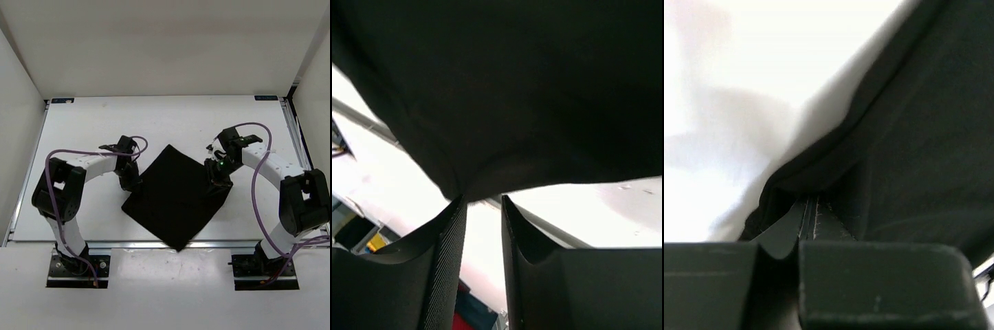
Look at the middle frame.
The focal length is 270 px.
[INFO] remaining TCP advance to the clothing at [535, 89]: 7 centimeters.
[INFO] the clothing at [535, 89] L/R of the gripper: Right.
